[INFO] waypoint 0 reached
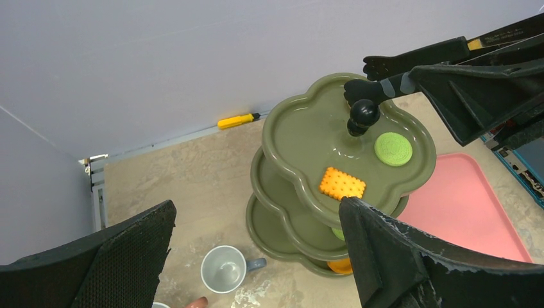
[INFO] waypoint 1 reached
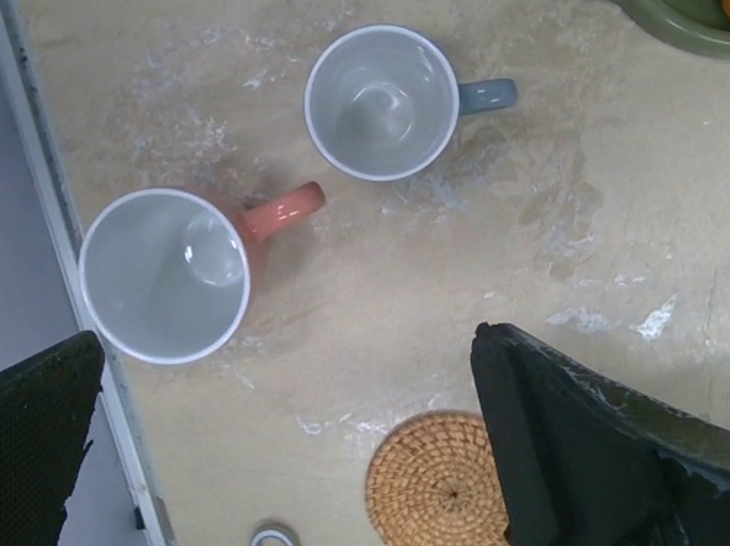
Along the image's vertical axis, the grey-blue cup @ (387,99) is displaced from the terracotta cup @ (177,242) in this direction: up.
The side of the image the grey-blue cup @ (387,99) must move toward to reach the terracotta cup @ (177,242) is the left.
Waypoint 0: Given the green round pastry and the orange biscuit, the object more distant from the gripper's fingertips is the green round pastry.
